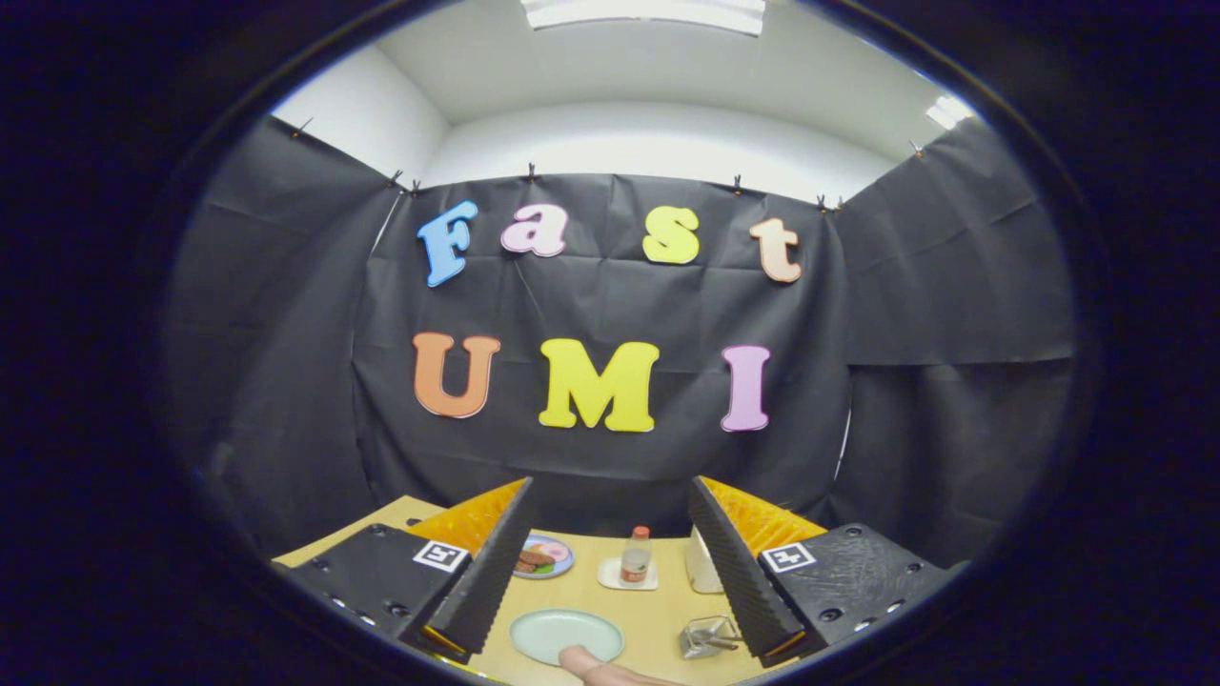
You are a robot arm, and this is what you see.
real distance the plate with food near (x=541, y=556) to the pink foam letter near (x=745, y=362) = 0.864 metres
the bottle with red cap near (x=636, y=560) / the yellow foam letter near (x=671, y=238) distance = 1.055 metres
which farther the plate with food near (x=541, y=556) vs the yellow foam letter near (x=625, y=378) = The yellow foam letter
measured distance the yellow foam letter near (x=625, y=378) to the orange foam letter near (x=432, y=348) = 0.647 metres
